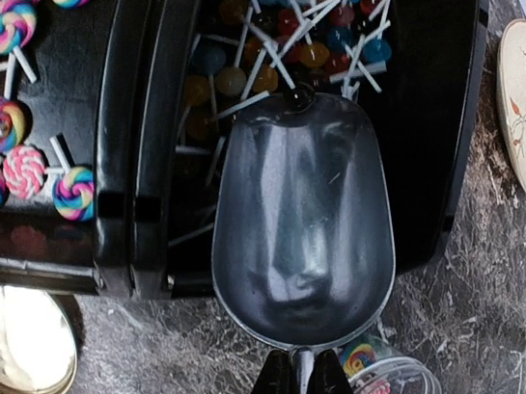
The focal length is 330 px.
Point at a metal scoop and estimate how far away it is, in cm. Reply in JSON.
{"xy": [303, 246], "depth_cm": 11.0}
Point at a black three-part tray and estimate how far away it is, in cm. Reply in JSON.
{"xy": [110, 58], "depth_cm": 6.4}
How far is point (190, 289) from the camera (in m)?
0.122
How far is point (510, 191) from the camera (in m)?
0.286
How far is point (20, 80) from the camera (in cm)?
10.6
